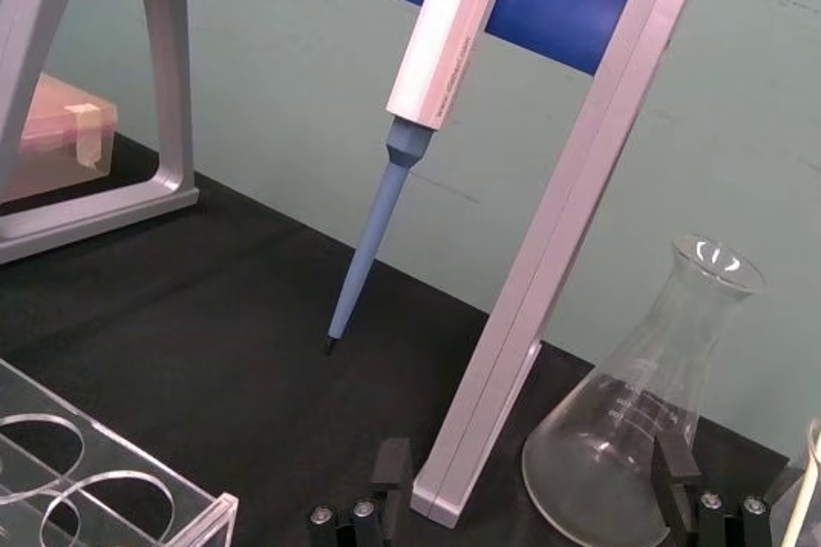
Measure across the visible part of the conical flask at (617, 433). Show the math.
Physical size: about 15.5 cm
Edge pixels: (575, 541), (695, 236)
Size in the image = sqrt((695 - 575)^2 + (541 - 236)^2) = 328 px
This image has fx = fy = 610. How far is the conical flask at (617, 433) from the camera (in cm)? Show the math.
Distance from the camera = focal length * physical size / size in the image = 610 * 15.5 / 328 = 28.8 cm
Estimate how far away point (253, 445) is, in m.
0.28
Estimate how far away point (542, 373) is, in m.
0.40
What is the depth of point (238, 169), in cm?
81.9
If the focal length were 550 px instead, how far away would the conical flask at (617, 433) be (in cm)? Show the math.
Distance from the camera = focal length * physical size / size in the image = 550 * 15.5 / 328 = 26.0 cm
